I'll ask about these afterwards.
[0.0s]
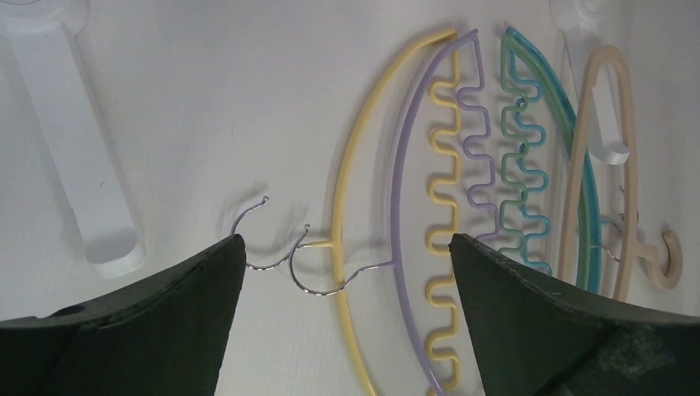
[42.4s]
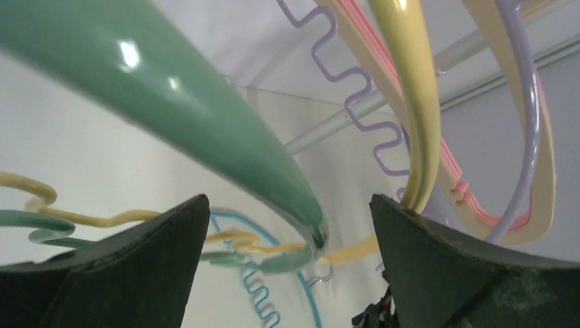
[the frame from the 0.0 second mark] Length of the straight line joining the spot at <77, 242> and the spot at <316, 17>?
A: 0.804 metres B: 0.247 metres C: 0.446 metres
B
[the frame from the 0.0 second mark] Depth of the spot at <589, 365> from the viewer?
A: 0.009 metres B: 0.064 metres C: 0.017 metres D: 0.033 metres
B
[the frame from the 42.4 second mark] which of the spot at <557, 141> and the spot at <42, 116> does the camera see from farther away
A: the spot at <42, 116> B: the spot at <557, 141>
B
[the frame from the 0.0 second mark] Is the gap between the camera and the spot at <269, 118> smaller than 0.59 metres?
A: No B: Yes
B
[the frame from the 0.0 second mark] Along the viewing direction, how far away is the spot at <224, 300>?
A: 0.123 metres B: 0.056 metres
A
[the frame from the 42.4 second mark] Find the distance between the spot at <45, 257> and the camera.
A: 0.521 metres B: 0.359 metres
B
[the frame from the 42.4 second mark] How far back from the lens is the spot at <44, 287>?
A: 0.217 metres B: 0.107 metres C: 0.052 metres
C
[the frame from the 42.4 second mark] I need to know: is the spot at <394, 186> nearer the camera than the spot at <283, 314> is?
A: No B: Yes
A
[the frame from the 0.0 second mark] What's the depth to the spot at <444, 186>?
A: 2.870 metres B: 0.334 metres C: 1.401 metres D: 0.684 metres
B
